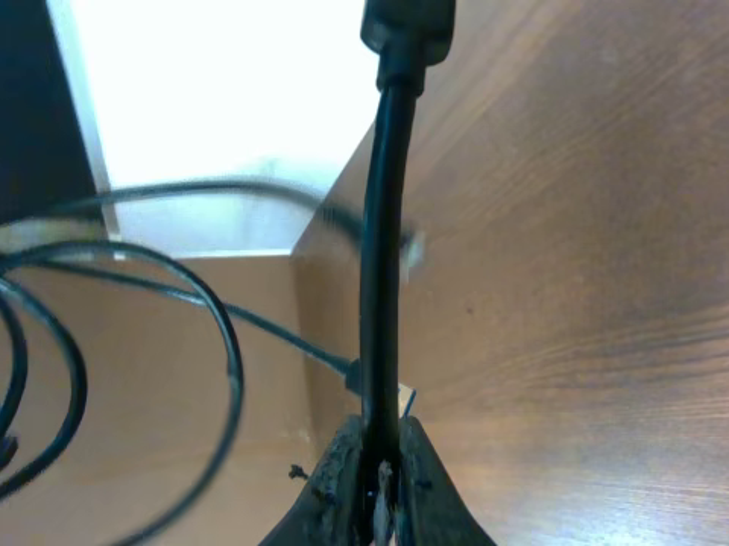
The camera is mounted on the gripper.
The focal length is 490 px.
From where the camera sits, does the spot at pixel column 600, row 81 lie nearer than the spot at pixel column 126, row 463?

Yes

From where the camera sits, does the spot at pixel column 29, row 75 lie nearer than the spot at pixel column 316, row 408?

Yes

From where the camera sits, does the spot at pixel column 467, row 203 lie nearer than the spot at pixel column 97, row 288?

Yes

Is the spot at pixel column 230, row 273 less than 80 centimetres out from the lens?

No

How much is the distance from the spot at pixel column 600, row 81 to the spot at pixel column 126, row 463, in cm? Just the number.

99.0

For the log: distance between the spot at pixel column 29, row 75 and the spot at pixel column 97, row 288, in cm? Just the number.

54.1

Please determine how far apart the spot at pixel column 467, row 203 and the spot at pixel column 316, row 408 are. [cm] Just the number.

67.5

